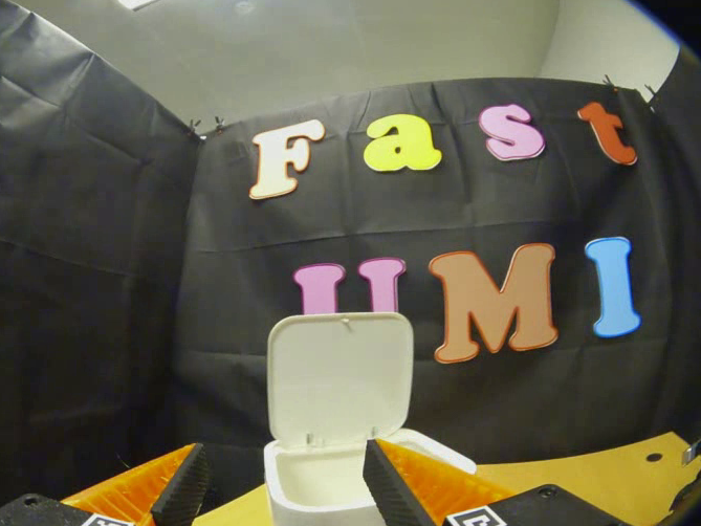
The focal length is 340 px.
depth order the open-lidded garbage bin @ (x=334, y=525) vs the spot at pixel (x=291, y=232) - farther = the spot at pixel (x=291, y=232)
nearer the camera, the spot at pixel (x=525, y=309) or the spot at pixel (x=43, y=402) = the spot at pixel (x=43, y=402)
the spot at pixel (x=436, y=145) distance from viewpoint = 891 mm
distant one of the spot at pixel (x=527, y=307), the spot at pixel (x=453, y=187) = the spot at pixel (x=453, y=187)
